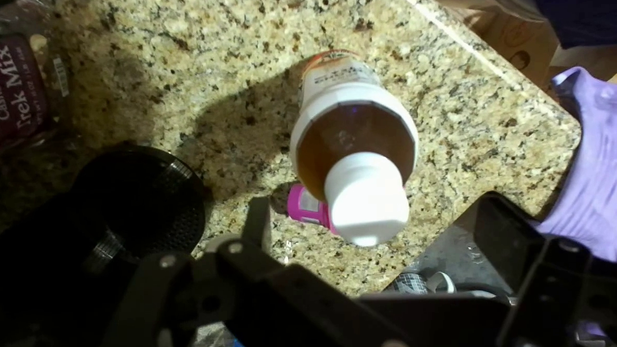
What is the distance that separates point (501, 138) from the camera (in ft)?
1.147

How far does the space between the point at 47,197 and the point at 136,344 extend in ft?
1.232

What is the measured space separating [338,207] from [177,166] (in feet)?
0.770

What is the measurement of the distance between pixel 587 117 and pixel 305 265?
12.06 inches

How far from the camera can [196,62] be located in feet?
1.056

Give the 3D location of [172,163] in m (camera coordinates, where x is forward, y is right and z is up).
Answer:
(0.329, -0.118, 0.008)

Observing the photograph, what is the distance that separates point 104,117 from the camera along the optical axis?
34.3 cm

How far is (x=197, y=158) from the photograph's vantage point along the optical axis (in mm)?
360

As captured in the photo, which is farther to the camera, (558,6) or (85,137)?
(558,6)

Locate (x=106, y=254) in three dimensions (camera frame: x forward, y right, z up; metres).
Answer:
(0.360, -0.192, -0.077)

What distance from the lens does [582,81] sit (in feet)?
1.228

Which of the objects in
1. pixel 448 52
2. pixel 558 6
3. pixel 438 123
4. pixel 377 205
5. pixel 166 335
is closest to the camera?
pixel 166 335

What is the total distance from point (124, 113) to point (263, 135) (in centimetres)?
12.6

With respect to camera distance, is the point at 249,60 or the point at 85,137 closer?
the point at 249,60

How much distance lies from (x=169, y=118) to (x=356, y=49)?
175 mm

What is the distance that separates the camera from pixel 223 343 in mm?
466

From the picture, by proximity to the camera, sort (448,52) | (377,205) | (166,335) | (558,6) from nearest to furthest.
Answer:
(166,335), (377,205), (448,52), (558,6)

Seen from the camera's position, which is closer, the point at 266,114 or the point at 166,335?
the point at 166,335

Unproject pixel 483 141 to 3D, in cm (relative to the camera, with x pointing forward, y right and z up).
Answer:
(35.1, 16.0, 2.9)

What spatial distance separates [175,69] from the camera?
32.5 centimetres

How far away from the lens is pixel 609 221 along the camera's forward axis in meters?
0.370

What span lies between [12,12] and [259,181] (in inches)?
8.95

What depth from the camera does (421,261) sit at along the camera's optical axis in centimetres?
60.5
